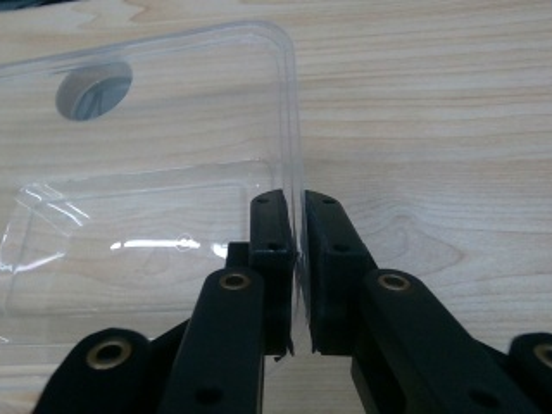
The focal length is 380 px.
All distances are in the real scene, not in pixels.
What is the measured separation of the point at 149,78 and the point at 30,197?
0.093 meters

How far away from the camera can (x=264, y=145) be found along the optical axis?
0.182 m

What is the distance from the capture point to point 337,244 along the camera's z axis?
8.2 centimetres

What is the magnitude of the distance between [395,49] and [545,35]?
69 mm

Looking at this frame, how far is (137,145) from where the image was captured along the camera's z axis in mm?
194

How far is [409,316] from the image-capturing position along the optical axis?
0.212 ft

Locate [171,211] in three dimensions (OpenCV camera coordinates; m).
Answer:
(-0.049, 0.002, 0.174)

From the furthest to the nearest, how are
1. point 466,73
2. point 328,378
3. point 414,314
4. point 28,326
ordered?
point 466,73 → point 28,326 → point 328,378 → point 414,314

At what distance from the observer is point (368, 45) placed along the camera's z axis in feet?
0.660

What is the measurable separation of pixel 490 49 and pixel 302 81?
92mm

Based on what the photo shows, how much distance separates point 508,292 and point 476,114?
80mm

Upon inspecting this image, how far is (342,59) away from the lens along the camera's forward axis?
0.654ft

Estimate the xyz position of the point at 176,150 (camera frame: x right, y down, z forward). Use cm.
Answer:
(-5.1, -2.9, 18.9)

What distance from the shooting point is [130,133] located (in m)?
0.199

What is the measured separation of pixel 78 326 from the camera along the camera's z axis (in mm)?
156

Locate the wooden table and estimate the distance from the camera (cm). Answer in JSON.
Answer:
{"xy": [451, 130], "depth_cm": 17.2}

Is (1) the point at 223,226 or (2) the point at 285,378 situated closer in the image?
(2) the point at 285,378

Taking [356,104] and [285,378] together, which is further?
[356,104]

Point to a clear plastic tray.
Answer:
(149, 163)
